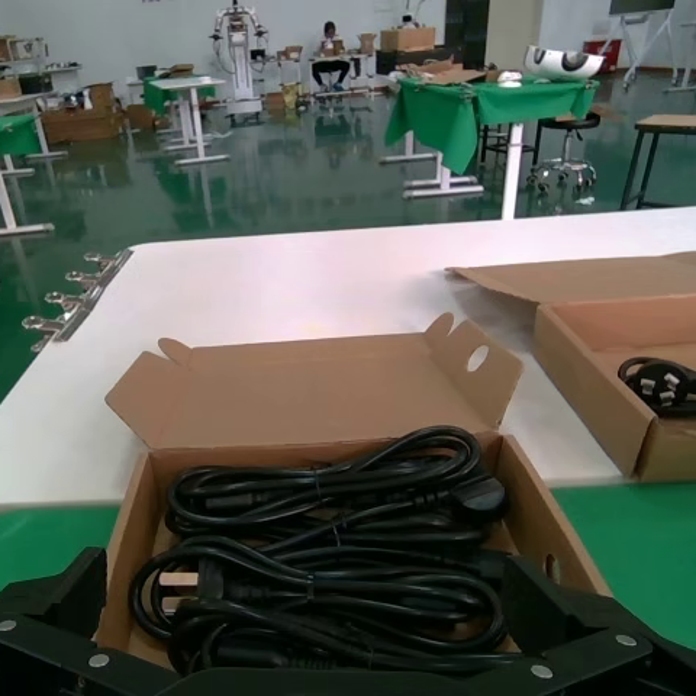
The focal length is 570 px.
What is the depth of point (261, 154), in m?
5.49
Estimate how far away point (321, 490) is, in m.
0.36
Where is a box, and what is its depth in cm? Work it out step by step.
Pixel: (395, 39)
Endpoints: (381, 40), (435, 38)
Apparent size = sqrt((435 - 381)^2 + (40 - 38)^2) = 54 px
Physical size: about 40.2 cm
Distance from the camera = focal length * physical size / apparent size = 570 * 40.2 / 54 = 424.3 cm
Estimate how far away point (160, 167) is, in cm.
538.4
